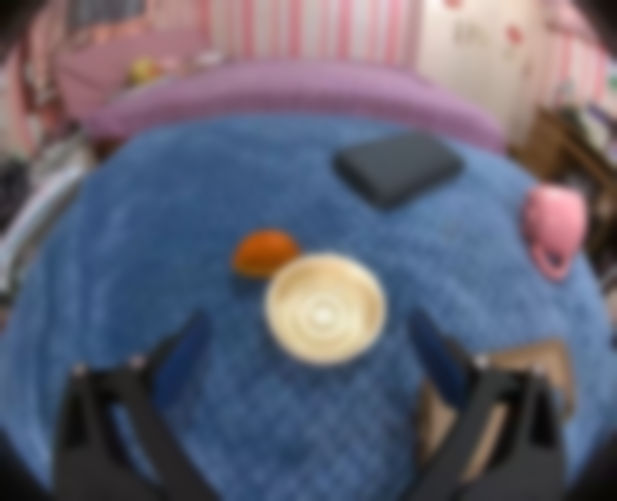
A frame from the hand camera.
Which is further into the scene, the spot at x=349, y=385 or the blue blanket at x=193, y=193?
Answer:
the blue blanket at x=193, y=193
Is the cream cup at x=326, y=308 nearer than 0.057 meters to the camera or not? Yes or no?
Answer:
no
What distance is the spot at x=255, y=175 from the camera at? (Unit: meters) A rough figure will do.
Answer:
0.21 meters
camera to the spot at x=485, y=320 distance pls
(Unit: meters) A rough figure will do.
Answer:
0.12 meters
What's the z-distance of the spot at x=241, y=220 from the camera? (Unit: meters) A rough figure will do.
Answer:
0.18 meters
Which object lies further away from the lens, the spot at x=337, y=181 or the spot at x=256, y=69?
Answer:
the spot at x=256, y=69
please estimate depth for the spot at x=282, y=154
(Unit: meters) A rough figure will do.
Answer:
0.23 meters
